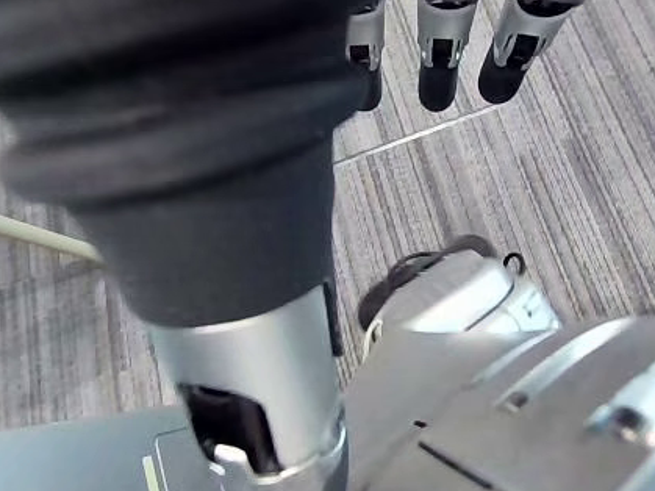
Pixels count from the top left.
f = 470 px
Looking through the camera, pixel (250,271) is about 5.9 cm away.
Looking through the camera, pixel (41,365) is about 74.6 cm away.
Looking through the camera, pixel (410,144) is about 63.8 cm away.
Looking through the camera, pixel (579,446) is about 8.8 cm away.
